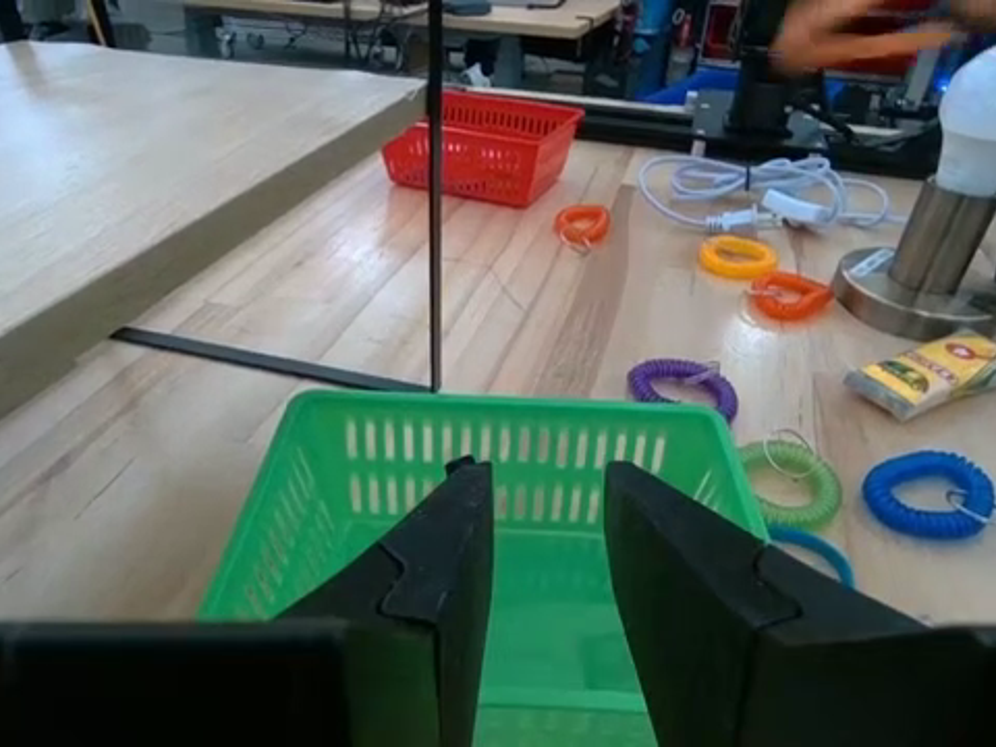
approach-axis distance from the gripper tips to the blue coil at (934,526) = 13.7 centimetres
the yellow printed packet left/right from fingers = 22.8 centimetres right
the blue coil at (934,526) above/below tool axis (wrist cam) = 9.2 centimetres down
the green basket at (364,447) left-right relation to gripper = left
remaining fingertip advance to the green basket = 13.0 centimetres
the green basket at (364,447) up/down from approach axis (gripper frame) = 5.3 centimetres down
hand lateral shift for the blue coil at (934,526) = 16.8 centimetres right
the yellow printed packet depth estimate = 34.0 centimetres
